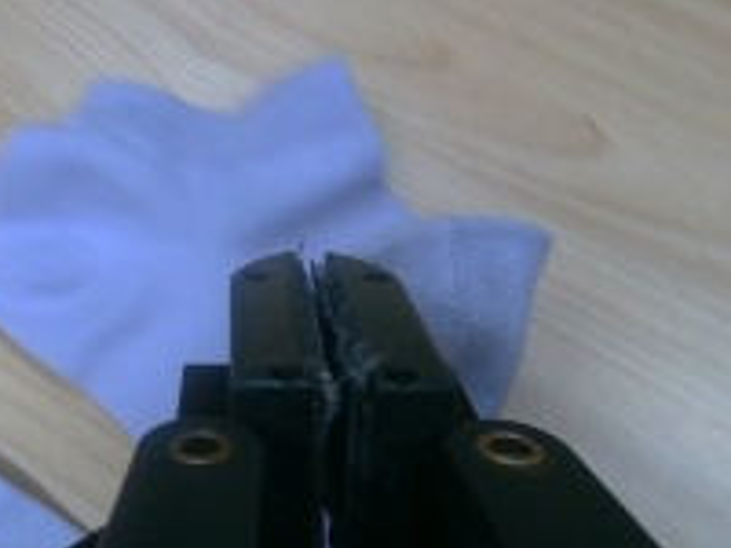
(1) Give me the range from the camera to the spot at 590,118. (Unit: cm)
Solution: 20.3 cm
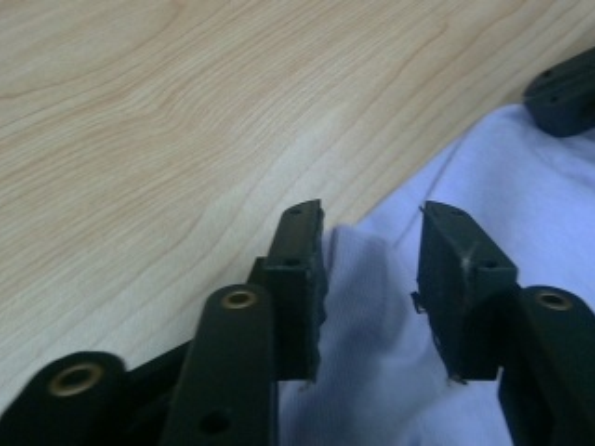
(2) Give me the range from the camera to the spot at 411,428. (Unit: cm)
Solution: 11.2 cm
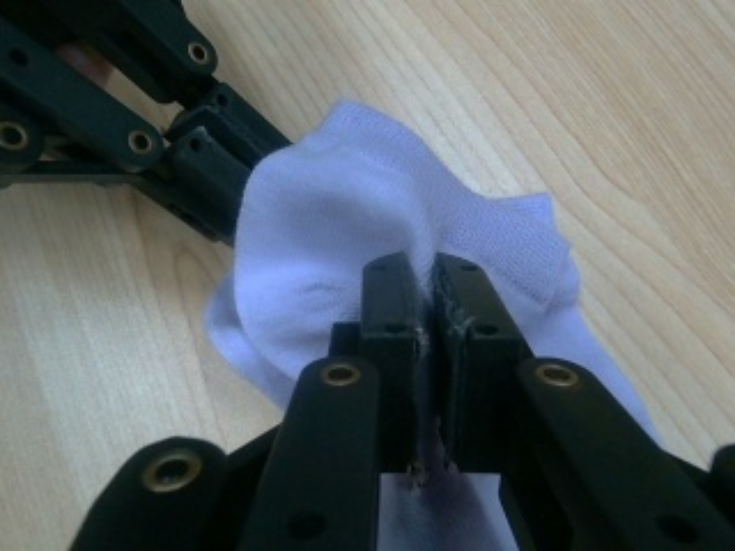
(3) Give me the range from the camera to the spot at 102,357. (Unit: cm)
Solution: 13.4 cm
